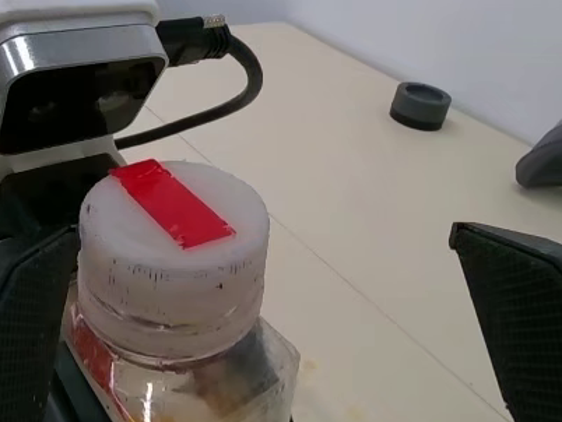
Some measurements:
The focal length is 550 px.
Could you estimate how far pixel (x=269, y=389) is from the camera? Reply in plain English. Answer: Maybe 129 mm.
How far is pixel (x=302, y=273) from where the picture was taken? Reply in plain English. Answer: Close to 399 mm.
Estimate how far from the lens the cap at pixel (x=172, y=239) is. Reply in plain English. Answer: That's 108 mm.
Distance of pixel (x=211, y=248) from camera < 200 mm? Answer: yes
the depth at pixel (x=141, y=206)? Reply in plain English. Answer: It's about 118 mm away.
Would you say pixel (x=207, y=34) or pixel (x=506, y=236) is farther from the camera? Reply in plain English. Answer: Pixel (x=207, y=34) is deeper.
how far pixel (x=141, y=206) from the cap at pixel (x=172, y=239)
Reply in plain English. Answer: My estimate is 16 mm.
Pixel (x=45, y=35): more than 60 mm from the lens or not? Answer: yes
